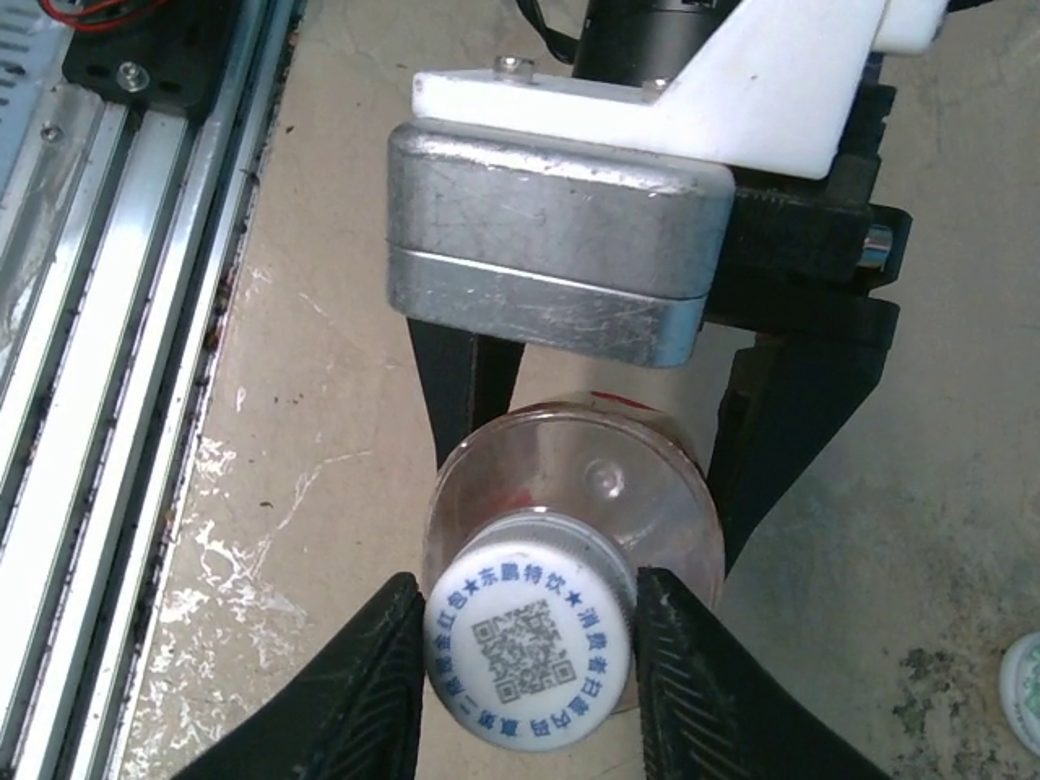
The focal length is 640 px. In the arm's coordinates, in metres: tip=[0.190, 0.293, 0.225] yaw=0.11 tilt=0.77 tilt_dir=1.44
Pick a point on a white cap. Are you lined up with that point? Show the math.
White cap: at (528, 650)
Where the gripper would land if lowered vertically: (530, 603)
Gap right in the picture ≈ -0.003 m
Gap up in the picture ≈ -0.006 m
Picture right, in the arm's axes = (cos(yaw), sin(yaw)) = (cos(0.11), sin(0.11)) = (0.994, 0.110)
Picture up, in the arm's axes = (-sin(yaw), cos(yaw)) = (-0.110, 0.994)
Move = gap right · picture right + gap up · picture up = -0.003 · (0.994, 0.110) + (-0.006) · (-0.110, 0.994) = (-0.002, -0.006) m
Goal = tip + move = (0.190, 0.293) + (-0.002, -0.006) = (0.188, 0.287) m
Distance to move = √((-0.002)² + (-0.006)²) = 0.006 m
Lined up (within 0.02 m)? 0.006 < 0.02, so yes
